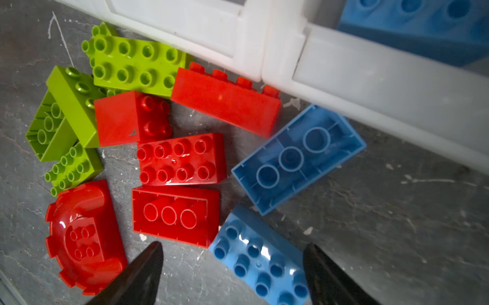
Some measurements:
- In the wrist camera image, what side-to-side and up-down translation aligns the tool tip with the stud-up blue brick? Answer in a sentence.
- Shift 0.016 m to the right and 0.017 m down.
- What's the camera depth reading for the stud-up blue brick? Answer in a sentence.
- Its depth is about 0.107 m.
